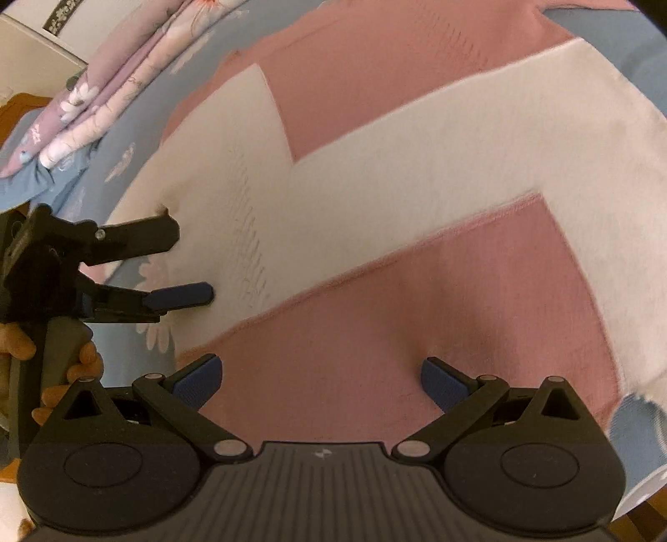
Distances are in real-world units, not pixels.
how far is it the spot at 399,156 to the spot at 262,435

210 mm

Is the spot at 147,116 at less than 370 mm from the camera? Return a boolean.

false

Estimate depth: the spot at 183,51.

585 mm

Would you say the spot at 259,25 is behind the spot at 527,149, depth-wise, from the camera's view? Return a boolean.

true

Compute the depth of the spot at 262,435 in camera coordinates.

190 mm

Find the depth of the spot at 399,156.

192 mm

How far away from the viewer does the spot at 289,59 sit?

287 mm

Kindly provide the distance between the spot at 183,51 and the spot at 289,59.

580 mm

